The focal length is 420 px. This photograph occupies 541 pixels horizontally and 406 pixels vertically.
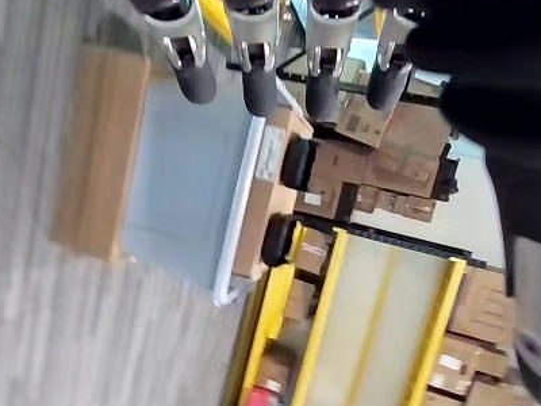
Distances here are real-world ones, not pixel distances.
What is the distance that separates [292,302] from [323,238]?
0.465 m

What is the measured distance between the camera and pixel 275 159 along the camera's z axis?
0.911 metres

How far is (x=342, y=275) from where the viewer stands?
9.327ft

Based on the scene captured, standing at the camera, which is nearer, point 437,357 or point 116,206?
point 116,206

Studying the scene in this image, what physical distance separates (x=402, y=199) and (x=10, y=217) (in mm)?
2191

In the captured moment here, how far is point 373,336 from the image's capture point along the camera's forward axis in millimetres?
2791

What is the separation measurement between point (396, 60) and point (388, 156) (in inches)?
87.35

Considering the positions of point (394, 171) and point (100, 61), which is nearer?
point (100, 61)

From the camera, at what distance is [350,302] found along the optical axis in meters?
2.828

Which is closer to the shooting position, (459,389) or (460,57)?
(460,57)

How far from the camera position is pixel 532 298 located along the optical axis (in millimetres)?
103

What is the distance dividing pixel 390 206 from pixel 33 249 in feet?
6.951

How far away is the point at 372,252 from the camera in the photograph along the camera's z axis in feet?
9.142

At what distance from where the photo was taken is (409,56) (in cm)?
8.2

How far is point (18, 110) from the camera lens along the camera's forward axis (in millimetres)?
852

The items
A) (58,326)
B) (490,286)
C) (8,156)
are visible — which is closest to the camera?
(8,156)

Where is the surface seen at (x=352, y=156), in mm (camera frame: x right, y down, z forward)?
(488, -277, 2524)

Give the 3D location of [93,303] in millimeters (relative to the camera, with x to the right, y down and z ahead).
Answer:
(-520, 297, 1212)

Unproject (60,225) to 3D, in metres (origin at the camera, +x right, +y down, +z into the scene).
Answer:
(-0.507, 0.055, 1.011)

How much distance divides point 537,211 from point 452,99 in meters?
0.029

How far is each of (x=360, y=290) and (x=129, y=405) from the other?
172.3 cm

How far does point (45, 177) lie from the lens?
3.111 ft

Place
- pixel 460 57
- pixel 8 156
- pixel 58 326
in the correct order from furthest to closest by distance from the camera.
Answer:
pixel 58 326
pixel 8 156
pixel 460 57
